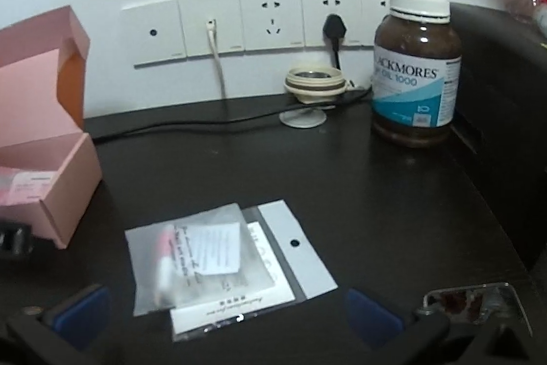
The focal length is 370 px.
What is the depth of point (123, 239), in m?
0.31
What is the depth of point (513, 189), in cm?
27.8
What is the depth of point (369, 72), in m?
0.49
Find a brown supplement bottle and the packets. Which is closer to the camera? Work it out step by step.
Brown supplement bottle: pixel (415, 69), depth ≈ 30.4 cm
Packets: pixel (218, 261), depth ≈ 26.7 cm
Depths: 26.7 < 30.4
Answer: packets
